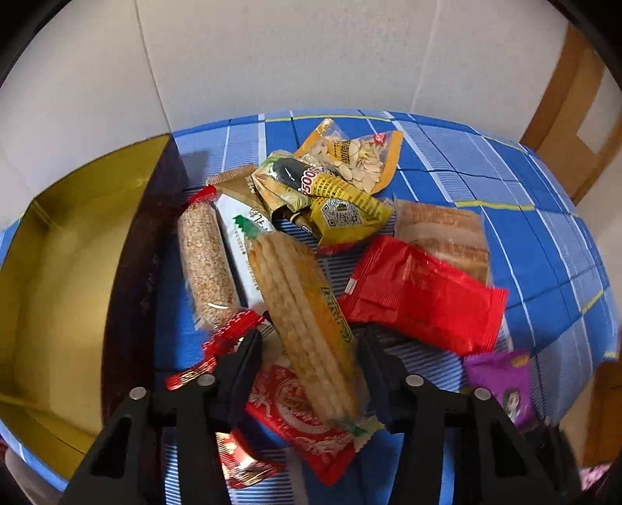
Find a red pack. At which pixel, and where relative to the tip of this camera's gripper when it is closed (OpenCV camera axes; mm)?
[420, 295], offset (67, -20, 1)

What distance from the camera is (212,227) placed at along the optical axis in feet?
0.481

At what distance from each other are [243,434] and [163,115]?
387 millimetres

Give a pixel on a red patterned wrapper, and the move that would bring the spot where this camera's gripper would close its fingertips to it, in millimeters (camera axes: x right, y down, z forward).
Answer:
(303,427), offset (-2, 38, -38)

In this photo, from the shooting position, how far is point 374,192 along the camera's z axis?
6.40 inches

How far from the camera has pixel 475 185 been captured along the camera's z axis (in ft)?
0.692

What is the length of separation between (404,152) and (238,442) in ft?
0.950

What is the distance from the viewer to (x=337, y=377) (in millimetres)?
93

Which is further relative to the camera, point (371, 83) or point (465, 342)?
point (371, 83)

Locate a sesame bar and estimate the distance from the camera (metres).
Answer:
[205,256], 0.133 metres

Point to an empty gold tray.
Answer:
[58,272]

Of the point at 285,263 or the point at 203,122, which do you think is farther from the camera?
the point at 203,122

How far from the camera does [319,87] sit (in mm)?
267

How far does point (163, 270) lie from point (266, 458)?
145 mm

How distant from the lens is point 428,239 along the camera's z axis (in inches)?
5.90

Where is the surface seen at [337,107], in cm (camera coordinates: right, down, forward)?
(4.4, -24.8, 30.1)

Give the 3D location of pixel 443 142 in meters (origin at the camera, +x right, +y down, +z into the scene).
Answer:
(0.177, -0.168, 0.245)

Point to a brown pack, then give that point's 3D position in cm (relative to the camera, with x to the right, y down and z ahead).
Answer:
[443, 229], at (9.9, -2.9, 15.3)

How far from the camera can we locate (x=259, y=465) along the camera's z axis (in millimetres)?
90

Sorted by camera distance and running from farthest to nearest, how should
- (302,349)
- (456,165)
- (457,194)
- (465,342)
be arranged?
(456,165) > (457,194) > (465,342) > (302,349)

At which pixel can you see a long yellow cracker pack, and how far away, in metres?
(311, 323), 0.101 metres

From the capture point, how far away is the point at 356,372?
100 mm

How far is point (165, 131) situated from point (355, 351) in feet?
1.252
